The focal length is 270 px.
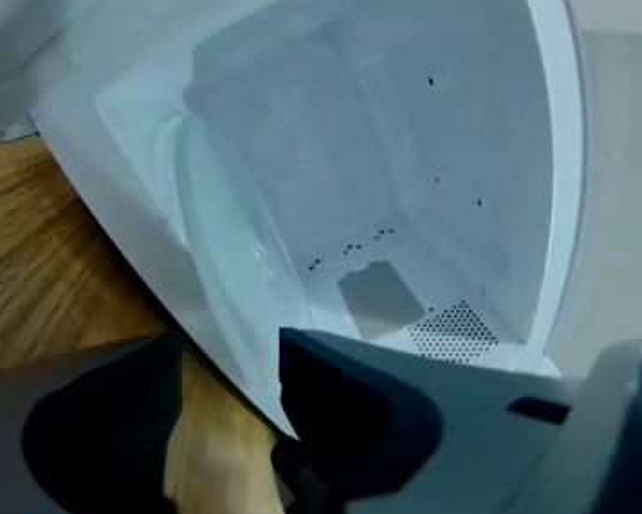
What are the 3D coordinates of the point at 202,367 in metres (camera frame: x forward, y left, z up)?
(0.161, 0.070, -0.073)

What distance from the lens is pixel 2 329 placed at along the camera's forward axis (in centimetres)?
4.7

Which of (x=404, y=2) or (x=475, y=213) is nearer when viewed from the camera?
(x=404, y=2)

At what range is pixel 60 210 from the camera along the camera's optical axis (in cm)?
7.8

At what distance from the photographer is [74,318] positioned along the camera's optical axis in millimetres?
77

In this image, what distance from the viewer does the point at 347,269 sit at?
0.37 metres

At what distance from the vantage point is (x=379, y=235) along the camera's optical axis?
1.302 feet

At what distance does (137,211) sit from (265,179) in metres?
0.27

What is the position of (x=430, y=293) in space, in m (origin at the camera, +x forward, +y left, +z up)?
(0.300, -0.114, -0.039)

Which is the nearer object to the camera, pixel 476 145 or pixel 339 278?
pixel 476 145

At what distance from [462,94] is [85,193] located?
0.24 metres

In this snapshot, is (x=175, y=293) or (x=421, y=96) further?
(x=421, y=96)

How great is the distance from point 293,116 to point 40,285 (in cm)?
30.6

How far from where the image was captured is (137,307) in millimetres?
116

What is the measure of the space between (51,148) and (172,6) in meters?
0.07

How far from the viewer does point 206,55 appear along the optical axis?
0.544 ft

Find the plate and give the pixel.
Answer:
[201,210]

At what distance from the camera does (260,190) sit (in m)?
0.35
